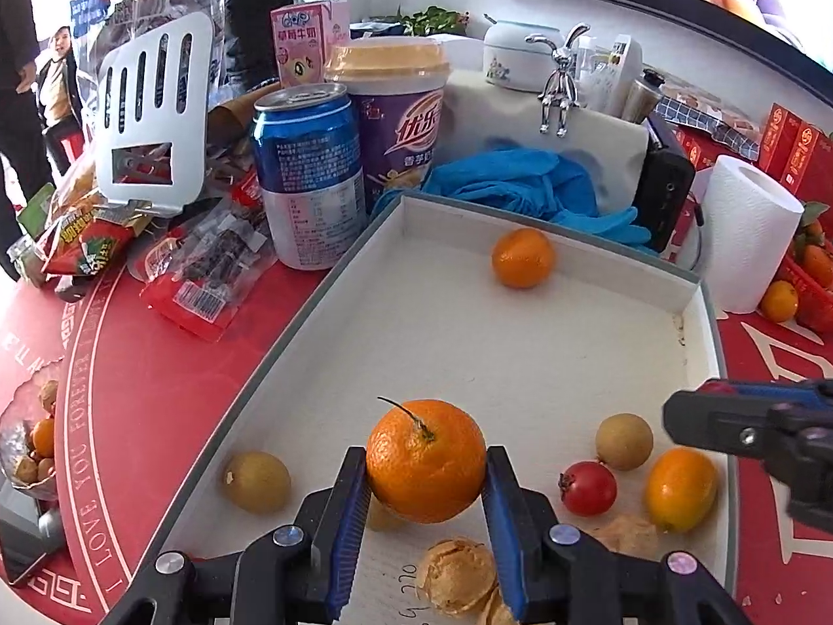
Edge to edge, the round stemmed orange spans 3 cm.
